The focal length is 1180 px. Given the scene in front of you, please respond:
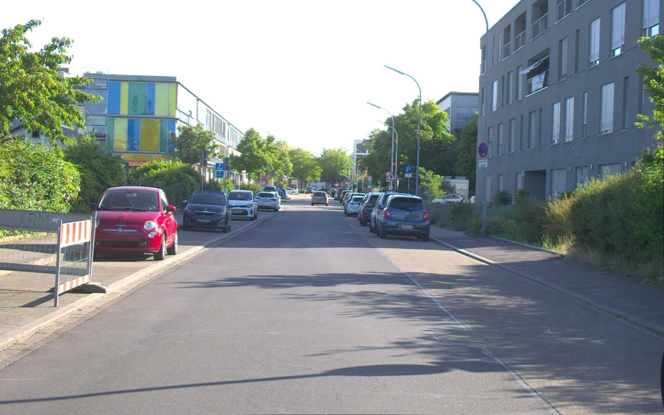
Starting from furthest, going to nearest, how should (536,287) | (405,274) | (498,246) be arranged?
(498,246) → (405,274) → (536,287)

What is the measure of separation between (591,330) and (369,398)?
6144 mm

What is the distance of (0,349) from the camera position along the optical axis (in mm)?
10741

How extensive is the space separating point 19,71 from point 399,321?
16684mm

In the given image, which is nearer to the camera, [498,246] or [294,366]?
[294,366]

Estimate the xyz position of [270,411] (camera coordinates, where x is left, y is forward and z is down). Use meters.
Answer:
(0.40, 8.11, 1.42)

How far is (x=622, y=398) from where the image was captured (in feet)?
30.5

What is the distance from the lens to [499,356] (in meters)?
11.3

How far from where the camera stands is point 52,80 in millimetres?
27675

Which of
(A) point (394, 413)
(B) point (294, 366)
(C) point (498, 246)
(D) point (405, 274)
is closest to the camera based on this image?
(A) point (394, 413)

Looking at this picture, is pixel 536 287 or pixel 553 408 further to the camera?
pixel 536 287

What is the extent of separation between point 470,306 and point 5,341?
23.5 ft

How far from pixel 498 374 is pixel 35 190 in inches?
743

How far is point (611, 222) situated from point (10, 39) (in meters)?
14.9

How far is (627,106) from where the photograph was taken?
56092 millimetres

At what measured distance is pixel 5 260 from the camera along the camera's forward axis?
20.3 meters

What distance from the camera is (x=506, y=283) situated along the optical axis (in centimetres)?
2113

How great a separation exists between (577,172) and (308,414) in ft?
198

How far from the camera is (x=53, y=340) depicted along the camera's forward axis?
1190 centimetres

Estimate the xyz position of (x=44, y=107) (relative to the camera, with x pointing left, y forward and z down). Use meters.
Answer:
(6.77, 28.09, -2.25)

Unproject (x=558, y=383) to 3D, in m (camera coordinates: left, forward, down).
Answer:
(-1.90, 9.87, 1.49)

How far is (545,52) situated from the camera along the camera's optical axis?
77.4 m

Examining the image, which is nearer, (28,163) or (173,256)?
(173,256)
